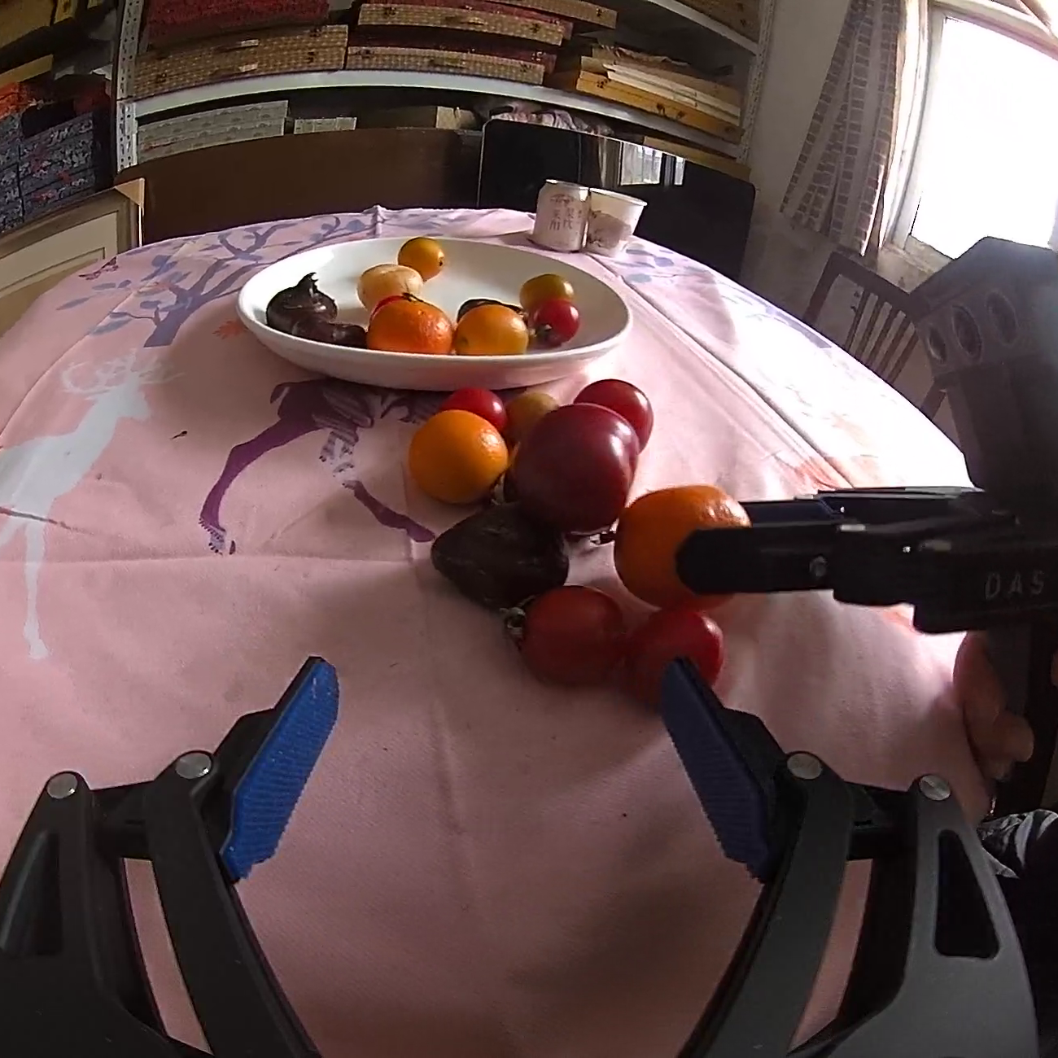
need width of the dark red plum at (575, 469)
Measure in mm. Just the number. 36
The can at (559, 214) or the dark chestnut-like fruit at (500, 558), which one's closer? dark chestnut-like fruit
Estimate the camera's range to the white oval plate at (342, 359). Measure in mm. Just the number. 212
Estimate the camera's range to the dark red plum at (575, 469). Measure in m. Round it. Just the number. 0.14
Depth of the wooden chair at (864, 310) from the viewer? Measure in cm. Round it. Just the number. 74
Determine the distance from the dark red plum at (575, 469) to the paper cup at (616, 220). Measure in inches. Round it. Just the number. 22
